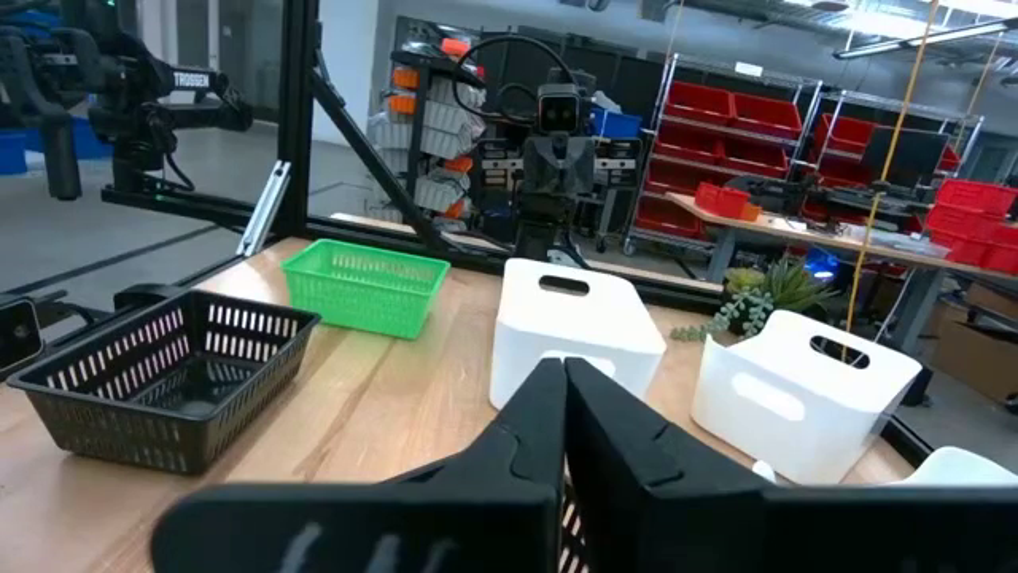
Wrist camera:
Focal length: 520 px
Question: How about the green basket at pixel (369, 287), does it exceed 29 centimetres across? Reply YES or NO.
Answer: NO

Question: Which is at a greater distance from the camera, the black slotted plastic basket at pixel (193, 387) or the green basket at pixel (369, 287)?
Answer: the green basket

